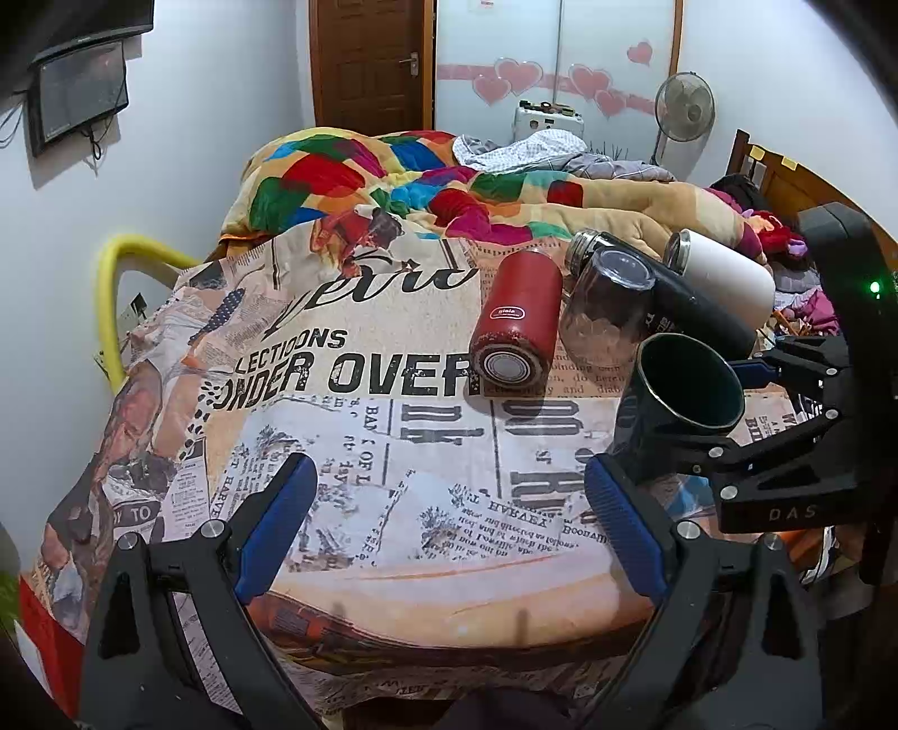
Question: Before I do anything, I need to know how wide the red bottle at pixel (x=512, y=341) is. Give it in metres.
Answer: 0.054 metres.

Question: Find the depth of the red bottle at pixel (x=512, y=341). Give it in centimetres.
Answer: 21.7 centimetres.

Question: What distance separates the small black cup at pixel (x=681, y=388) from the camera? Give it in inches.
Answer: 7.4 inches.

